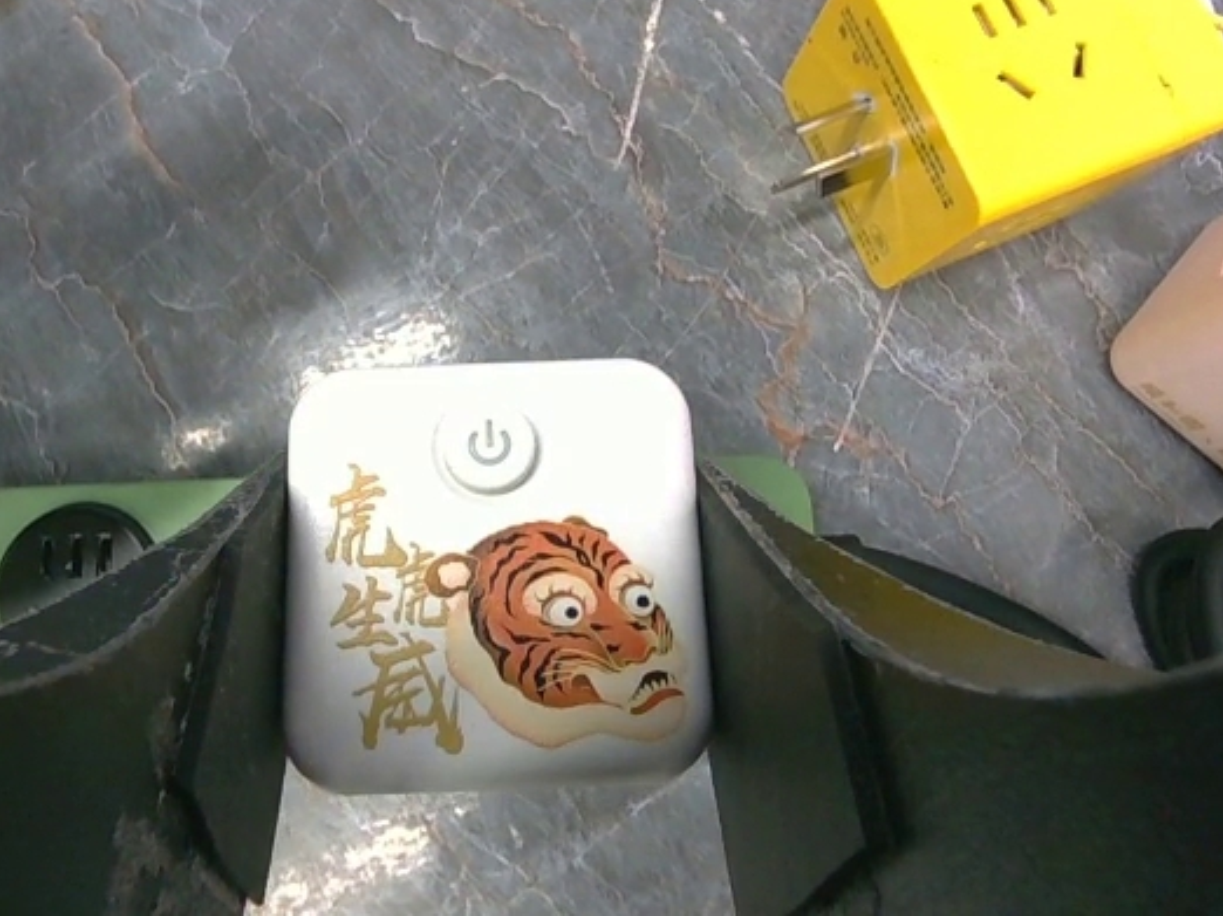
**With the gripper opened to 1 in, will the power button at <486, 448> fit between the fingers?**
yes

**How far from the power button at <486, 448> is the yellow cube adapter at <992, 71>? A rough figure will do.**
approx. 5 in

